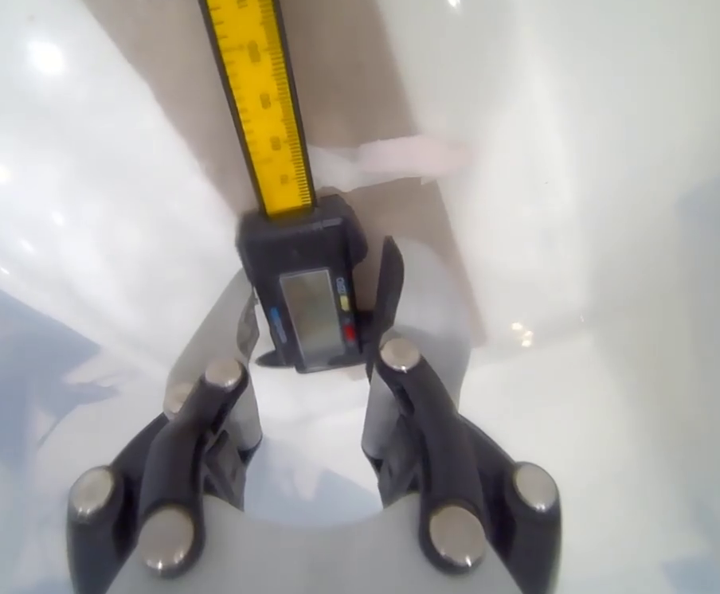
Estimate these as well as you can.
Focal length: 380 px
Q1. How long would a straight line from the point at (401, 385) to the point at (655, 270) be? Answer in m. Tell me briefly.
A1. About 0.116 metres.

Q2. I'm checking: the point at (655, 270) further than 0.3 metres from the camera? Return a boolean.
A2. False

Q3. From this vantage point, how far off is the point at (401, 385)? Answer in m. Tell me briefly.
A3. Approximately 0.083 metres.

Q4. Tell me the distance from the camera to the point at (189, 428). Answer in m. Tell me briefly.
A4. It's about 0.073 metres away.

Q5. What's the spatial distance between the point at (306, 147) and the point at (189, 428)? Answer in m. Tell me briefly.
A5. It comes to 0.070 metres.

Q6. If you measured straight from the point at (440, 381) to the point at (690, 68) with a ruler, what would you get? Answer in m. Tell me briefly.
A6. Straight line: 0.101 metres.

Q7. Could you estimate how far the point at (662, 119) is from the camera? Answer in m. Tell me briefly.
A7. I'd say 0.104 metres.

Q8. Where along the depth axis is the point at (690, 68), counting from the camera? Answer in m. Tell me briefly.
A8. Roughly 0.096 metres.

